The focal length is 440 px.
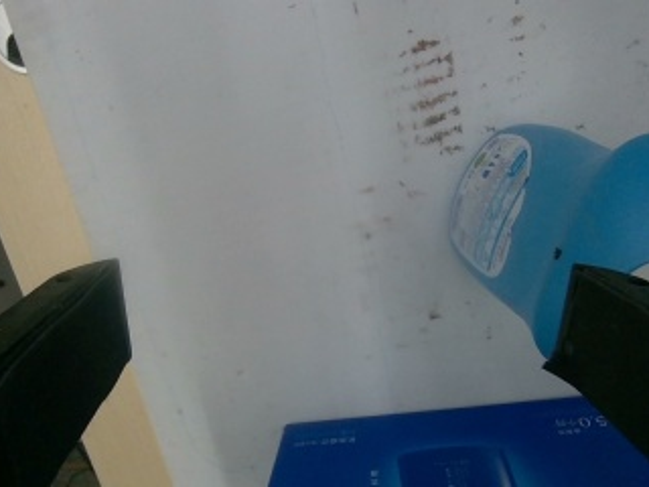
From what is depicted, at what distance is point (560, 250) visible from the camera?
0.15m

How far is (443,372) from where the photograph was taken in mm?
336

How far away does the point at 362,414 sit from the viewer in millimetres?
352

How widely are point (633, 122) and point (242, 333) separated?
0.30 meters

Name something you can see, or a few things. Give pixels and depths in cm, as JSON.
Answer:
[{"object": "blue box", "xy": [461, 451], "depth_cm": 30.0}, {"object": "blue bottle", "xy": [574, 218], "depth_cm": 15.1}]

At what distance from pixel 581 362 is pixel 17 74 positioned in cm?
40.3

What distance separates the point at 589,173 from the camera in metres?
0.16

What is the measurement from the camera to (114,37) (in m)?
0.29

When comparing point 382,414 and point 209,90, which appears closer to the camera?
point 209,90

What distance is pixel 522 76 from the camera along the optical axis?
27.8 centimetres

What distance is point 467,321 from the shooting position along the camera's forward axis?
1.061ft

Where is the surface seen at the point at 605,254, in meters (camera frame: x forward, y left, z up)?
(0.136, -0.083, -0.003)

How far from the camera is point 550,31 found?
271 mm

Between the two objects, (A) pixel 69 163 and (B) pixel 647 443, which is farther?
(A) pixel 69 163

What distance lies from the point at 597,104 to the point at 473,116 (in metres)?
0.07

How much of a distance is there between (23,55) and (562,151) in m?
0.34

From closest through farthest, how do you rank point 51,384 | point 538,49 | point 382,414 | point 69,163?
point 51,384 < point 538,49 < point 69,163 < point 382,414

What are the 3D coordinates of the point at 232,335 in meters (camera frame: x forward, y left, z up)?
(0.342, 0.073, -0.073)
